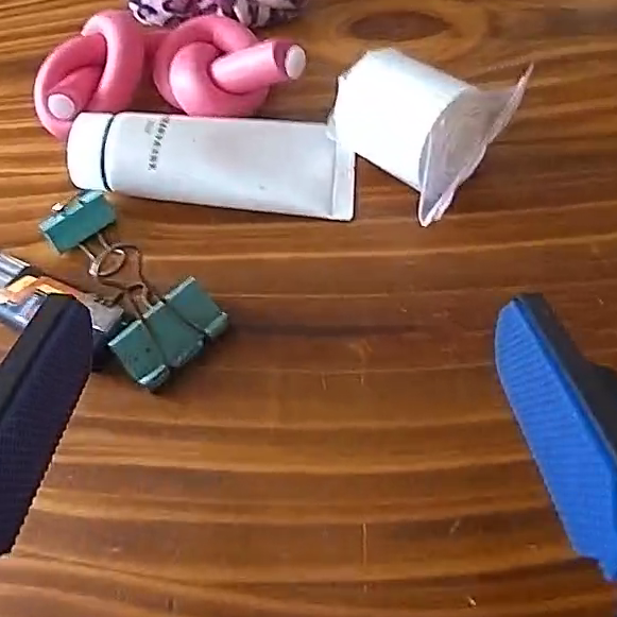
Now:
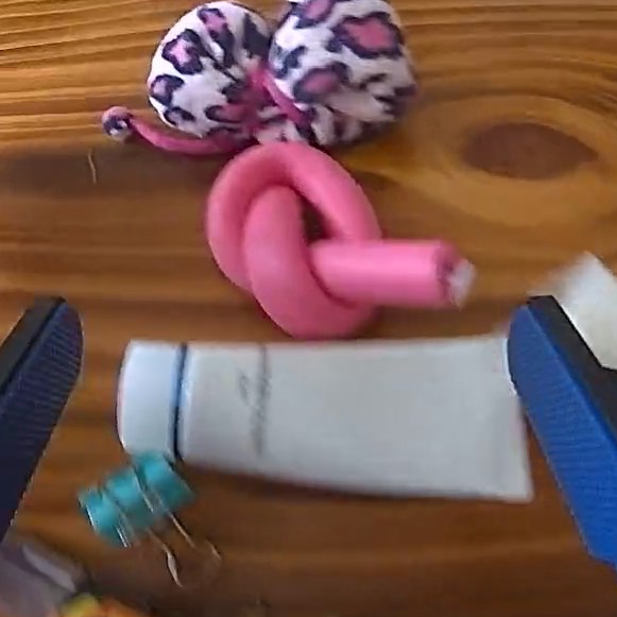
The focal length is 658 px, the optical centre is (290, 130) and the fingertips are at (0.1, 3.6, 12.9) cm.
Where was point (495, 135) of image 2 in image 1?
[380, 18]
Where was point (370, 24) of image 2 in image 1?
out of view
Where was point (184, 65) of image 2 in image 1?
out of view
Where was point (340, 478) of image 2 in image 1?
[213, 197]
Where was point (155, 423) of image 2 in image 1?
[91, 163]
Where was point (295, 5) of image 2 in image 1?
out of view
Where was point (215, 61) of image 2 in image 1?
out of view
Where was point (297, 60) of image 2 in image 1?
out of view
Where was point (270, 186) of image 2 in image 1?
[194, 41]
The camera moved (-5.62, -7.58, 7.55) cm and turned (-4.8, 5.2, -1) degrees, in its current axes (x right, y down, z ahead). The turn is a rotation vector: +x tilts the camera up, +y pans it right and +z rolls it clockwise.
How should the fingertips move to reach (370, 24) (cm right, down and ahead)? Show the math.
Same point in image 1: out of view, so can't triangulate
Depth by eye ≈ 20.1 cm
Right of the camera = (x − centre x) × depth ÷ focal length = (370 − 290) × 20.1 ÷ 658 = 2.4 cm
Down from the camera = (y − centre y) × depth ÷ focal length = (24 − 130) × 20.1 ÷ 658 = -3.2 cm
From the fingertips = (right, down, depth) − fingertips = (2.4, -3.2, 20.1) − (0.1, 3.6, 12.9) = (2.3, -6.8, 7.2) cm
Between the fingers? no
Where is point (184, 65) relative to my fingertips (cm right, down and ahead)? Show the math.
Same point in image 1: out of view, so can't triangulate
Depth by eye ≈ 20.4 cm
Right of the camera = (x − centre x) × depth ÷ focal length = (184 − 290) × 20.4 ÷ 658 = -3.3 cm
Down from the camera = (y − centre y) × depth ÷ focal length = (65 − 130) × 20.4 ÷ 658 = -2.0 cm
From the fingertips = (right, down, depth) − fingertips = (-3.3, -2.0, 20.4) − (0.1, 3.6, 12.9) = (-3.4, -5.6, 7.5) cm
Between the fingers? no
